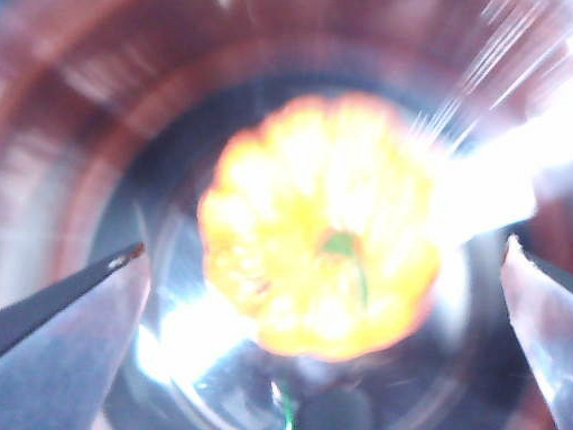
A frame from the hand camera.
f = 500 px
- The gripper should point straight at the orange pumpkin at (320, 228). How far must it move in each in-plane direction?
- left: 2 mm; up: 0 mm
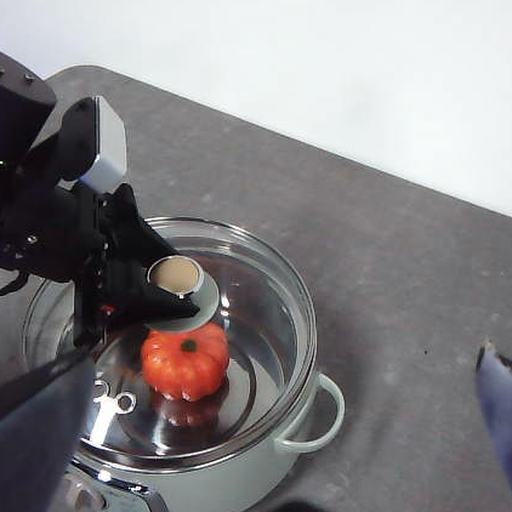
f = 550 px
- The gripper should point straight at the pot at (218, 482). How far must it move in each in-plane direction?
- left: 50 mm; down: 234 mm
